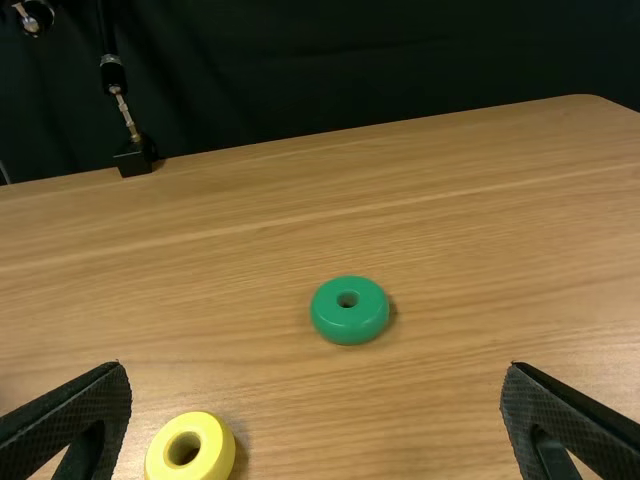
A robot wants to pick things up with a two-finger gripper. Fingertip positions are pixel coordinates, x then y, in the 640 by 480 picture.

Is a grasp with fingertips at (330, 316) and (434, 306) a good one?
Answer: No

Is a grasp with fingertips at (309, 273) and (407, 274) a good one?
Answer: No

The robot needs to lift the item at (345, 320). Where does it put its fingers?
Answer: [[299, 320], [402, 310]]

